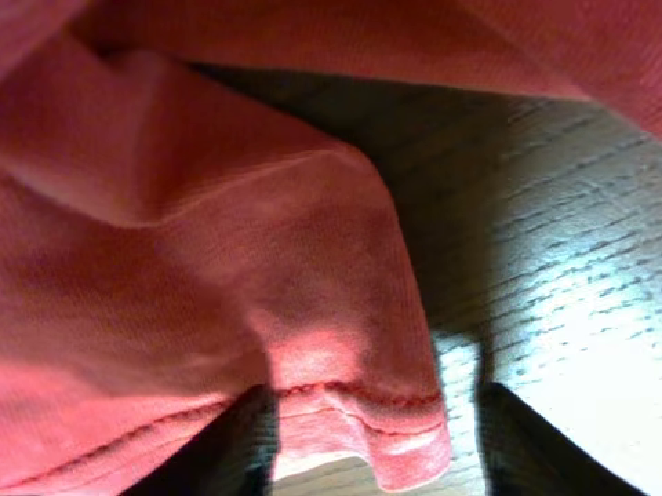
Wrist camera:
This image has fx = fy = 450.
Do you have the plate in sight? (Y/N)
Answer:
N.
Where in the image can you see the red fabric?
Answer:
(210, 276)
